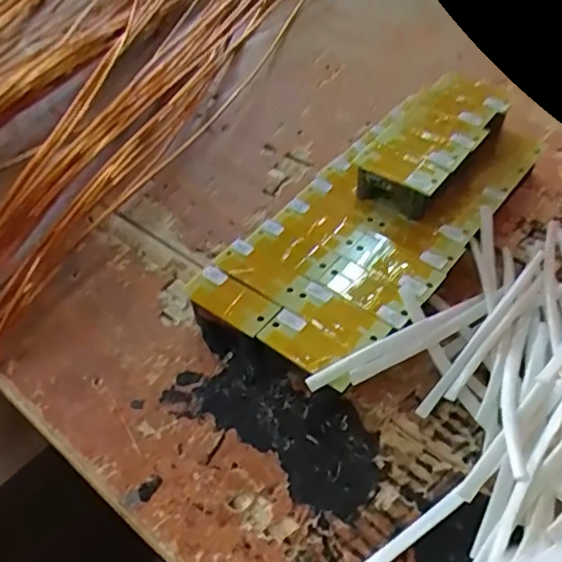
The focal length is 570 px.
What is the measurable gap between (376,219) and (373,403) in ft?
0.507

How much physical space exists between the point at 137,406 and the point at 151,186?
9.15 inches

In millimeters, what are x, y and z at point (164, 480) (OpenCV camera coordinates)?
(-74, 127, 362)

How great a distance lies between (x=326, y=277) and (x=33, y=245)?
24.9 centimetres

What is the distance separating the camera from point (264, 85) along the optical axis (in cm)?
67.8

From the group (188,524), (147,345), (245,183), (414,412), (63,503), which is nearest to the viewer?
(188,524)

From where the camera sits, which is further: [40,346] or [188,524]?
[40,346]

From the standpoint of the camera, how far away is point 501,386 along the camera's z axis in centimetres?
36.9

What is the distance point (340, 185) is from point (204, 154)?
163mm

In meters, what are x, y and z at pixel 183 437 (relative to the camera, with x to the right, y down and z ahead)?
(-0.065, 0.105, 0.379)

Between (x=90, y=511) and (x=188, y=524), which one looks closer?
(x=188, y=524)

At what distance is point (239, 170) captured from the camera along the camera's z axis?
563 mm

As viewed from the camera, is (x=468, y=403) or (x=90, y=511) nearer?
(x=468, y=403)

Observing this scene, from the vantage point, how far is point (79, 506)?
0.756m

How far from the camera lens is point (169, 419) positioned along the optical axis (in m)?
0.390

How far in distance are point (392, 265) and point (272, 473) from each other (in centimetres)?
18.0

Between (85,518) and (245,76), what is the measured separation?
622 millimetres

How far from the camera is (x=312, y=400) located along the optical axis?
38.8 centimetres

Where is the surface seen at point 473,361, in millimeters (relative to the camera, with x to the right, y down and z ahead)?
(130, 54, 383)

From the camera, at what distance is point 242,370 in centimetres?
41.1

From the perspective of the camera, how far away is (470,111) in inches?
19.66

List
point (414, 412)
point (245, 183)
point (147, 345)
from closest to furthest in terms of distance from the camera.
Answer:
point (414, 412), point (147, 345), point (245, 183)

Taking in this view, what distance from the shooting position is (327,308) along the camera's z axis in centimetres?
40.5
